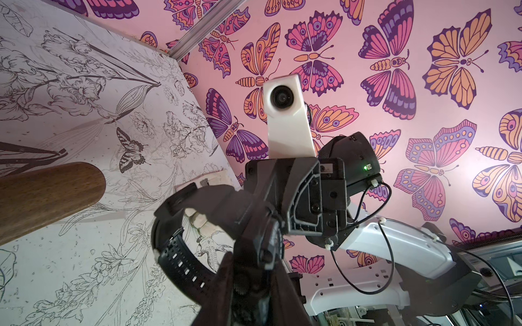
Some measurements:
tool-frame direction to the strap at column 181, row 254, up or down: down
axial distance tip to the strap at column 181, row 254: 2.2 cm
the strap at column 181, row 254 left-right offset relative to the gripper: 4.8 cm to the left
